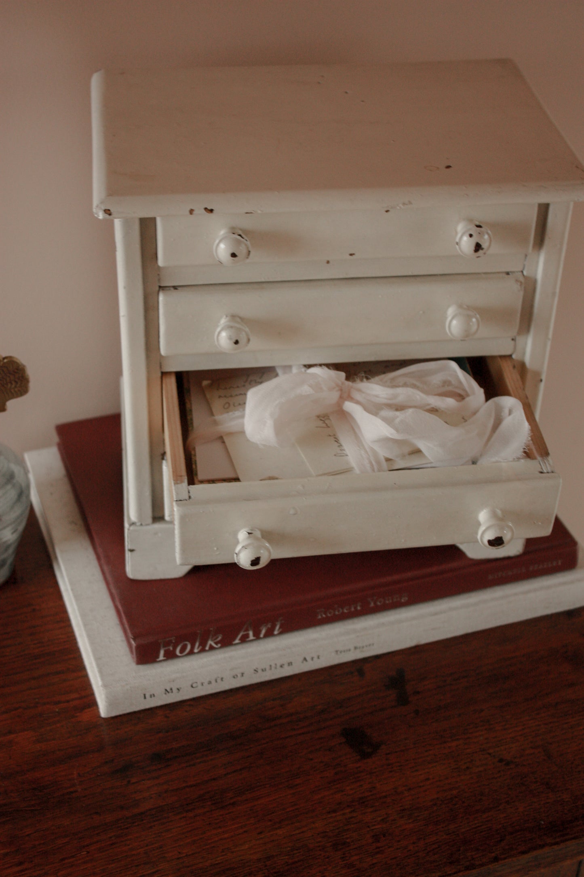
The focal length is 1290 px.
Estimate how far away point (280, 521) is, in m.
0.76
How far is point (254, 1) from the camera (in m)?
0.87
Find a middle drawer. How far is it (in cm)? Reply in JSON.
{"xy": [340, 321], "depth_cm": 79.1}
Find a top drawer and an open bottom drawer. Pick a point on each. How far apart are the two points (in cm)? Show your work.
Top drawer: at (340, 244), depth ≈ 76.3 cm
Open bottom drawer: at (362, 497), depth ≈ 75.6 cm
Offset in the image plane ≈ 15.0 cm
Depth offset = 76.3 − 75.6 = 0.7 cm
Distance = √(offset in the image plane² + depth offset²) = √(15.0² + 0.7²) = 15.0 cm
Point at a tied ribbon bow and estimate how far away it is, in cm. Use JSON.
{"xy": [384, 415], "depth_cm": 78.3}
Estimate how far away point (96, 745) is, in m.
0.78
